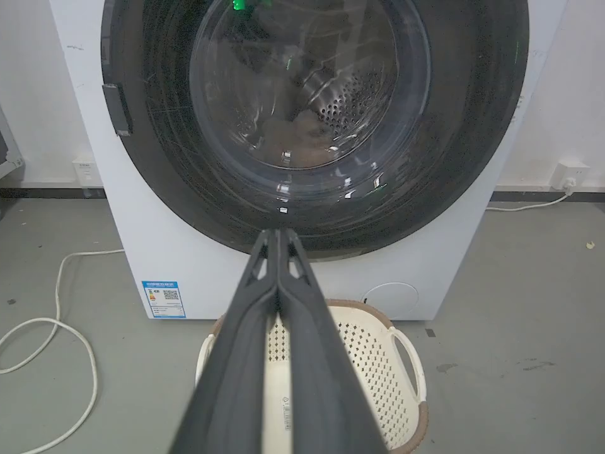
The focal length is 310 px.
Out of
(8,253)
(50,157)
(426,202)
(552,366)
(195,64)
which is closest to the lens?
(195,64)

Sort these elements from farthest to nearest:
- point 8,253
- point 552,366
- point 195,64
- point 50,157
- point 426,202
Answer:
1. point 50,157
2. point 8,253
3. point 552,366
4. point 426,202
5. point 195,64

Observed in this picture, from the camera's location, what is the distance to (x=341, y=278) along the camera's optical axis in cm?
58.0

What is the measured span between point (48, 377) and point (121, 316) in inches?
6.60

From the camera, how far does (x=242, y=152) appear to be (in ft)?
1.507

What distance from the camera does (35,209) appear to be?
0.995 metres

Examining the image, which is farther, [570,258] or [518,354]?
[570,258]

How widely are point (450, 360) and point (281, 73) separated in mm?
618

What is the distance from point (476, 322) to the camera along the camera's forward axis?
710 millimetres

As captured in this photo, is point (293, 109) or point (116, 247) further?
point (116, 247)

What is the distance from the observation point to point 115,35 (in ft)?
1.024

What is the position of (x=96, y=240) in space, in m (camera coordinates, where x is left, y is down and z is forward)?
(0.614, 0.042, 0.868)

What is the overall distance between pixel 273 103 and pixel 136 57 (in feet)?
0.592

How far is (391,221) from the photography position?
45.0 centimetres

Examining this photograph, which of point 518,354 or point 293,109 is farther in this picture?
point 518,354

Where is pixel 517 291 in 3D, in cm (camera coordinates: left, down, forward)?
(-53.7, 16.1, 79.3)

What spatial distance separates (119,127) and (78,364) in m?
0.489

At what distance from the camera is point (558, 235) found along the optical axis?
993 millimetres

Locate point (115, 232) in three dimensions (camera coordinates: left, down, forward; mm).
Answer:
(574, 18, 900)

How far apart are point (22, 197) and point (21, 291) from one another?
55.1 cm

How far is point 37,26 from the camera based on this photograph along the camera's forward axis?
74.7 centimetres

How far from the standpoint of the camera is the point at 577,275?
0.848m

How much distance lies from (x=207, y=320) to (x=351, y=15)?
614 millimetres
